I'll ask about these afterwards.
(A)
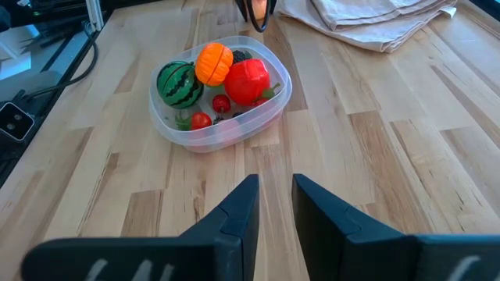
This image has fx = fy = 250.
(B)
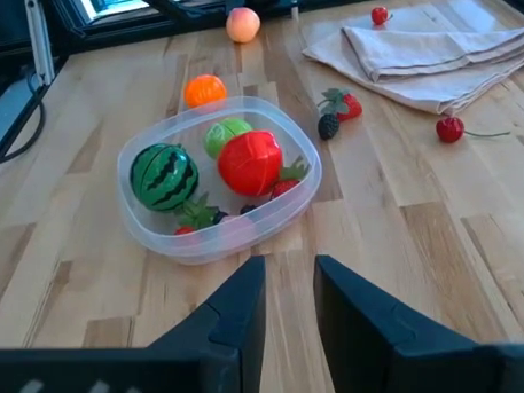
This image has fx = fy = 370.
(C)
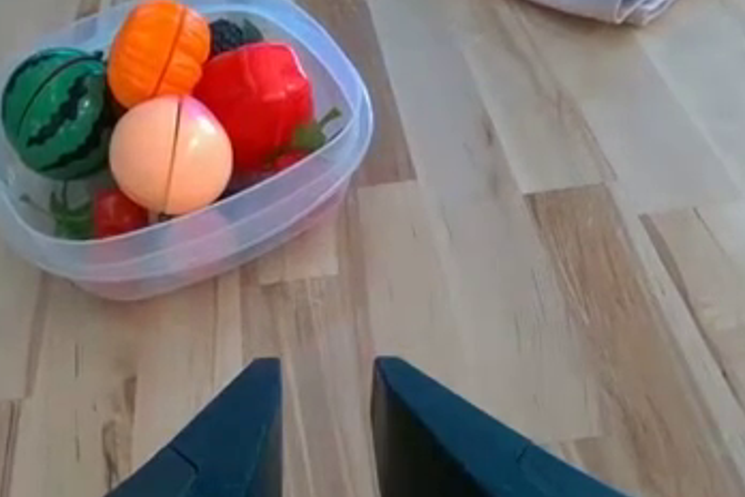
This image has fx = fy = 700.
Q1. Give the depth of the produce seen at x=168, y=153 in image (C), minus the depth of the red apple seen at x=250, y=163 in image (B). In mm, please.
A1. -42 mm.

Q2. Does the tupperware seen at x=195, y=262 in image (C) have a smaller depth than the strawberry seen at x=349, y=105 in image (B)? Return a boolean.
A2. True

